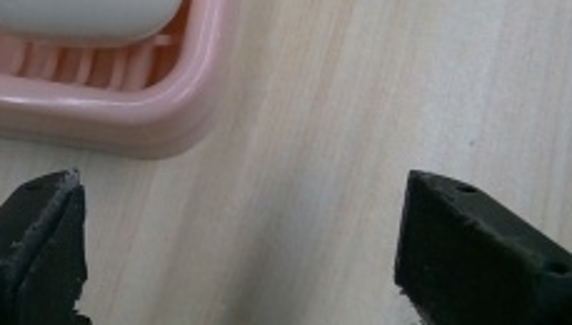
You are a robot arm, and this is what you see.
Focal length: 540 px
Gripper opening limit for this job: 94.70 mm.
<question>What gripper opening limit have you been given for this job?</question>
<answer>My gripper opening limit for this job is 94.70 mm.</answer>
<question>Give me the range from the camera to the spot at pixel x=81, y=13. (Unit: cm)</question>
<answer>10.8 cm.</answer>
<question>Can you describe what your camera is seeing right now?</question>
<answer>I see a pale wood-grain surface with part of a pink slatted dish holding a smooth whitish object at the upper left, and two dark gripper fingers at the lower corners.</answer>
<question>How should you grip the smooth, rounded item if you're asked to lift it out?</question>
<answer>Grip it gently but securely by its sides, since its smooth surface could slip.</answer>
<question>The pink soap dish @ x=78, y=101 nearer to the lens than the spot at pixel x=276, y=223?</question>
<answer>Yes.</answer>
<question>is the spot at pixel x=480, y=293 further away than 4 cm from cam</question>
<answer>Yes.</answer>
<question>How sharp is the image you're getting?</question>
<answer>Rather soft and low-resolution.</answer>
<question>how much deeper in the frame is the spot at pixel x=176, y=186 than the spot at pixel x=31, y=321
(Unit: cm)</question>
<answer>7.9 cm.</answer>
